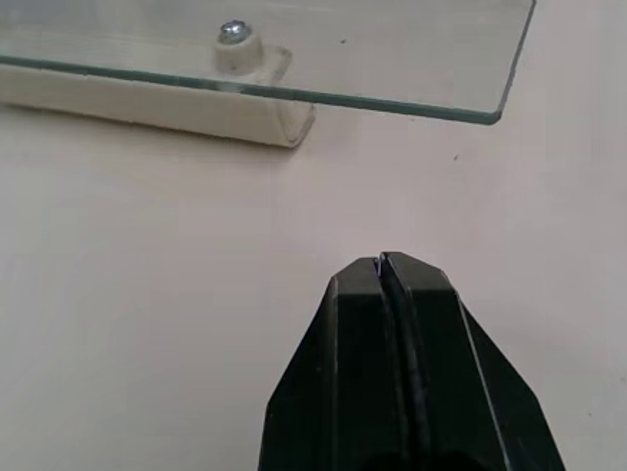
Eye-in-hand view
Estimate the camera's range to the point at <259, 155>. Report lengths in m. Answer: About 0.165 m.
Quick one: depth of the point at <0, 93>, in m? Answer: About 0.187 m.
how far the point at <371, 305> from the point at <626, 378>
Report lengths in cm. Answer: About 6.8 cm.
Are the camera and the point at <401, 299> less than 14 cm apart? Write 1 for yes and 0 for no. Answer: 1
